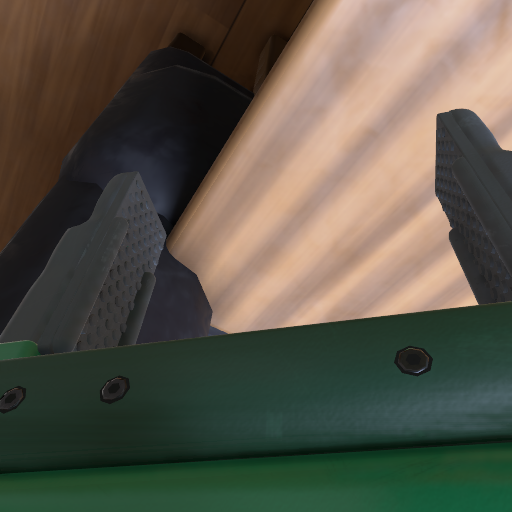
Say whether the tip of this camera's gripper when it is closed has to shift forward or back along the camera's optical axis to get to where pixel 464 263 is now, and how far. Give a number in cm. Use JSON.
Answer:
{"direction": "back", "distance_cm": 3.4}

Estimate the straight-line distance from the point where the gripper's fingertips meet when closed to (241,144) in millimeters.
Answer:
201

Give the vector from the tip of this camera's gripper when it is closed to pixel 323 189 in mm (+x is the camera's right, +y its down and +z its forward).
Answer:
(44, -28, 210)

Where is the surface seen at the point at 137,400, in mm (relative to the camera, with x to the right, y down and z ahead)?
(-17, 21, 65)

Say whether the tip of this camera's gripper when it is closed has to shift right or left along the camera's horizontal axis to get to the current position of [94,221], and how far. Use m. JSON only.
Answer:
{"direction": "left", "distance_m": 0.056}

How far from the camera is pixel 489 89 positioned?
0.994 feet

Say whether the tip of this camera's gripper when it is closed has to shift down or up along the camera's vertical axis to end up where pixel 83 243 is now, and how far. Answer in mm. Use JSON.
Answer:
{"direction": "down", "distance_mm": 22}

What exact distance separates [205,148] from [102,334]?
38.5 cm

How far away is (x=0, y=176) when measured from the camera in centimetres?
125.6

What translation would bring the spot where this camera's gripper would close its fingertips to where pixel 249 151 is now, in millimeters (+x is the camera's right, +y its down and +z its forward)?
(-15, -55, 193)

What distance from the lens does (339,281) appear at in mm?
424

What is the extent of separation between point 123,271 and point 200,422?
78mm

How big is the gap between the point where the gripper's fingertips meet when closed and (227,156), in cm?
21.0

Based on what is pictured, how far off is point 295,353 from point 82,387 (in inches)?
1.31

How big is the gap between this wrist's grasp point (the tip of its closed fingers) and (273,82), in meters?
0.188

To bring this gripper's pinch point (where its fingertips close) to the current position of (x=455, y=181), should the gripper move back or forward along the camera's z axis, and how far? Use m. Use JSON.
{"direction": "back", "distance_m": 0.027}

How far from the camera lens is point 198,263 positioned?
1.383 feet

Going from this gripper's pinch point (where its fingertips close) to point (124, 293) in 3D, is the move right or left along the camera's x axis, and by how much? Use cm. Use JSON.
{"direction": "left", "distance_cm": 4.8}

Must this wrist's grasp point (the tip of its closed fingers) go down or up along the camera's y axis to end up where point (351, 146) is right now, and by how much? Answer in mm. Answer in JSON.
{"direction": "up", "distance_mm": 56}

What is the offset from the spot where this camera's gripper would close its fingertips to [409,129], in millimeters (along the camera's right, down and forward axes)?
(100, -66, 174)
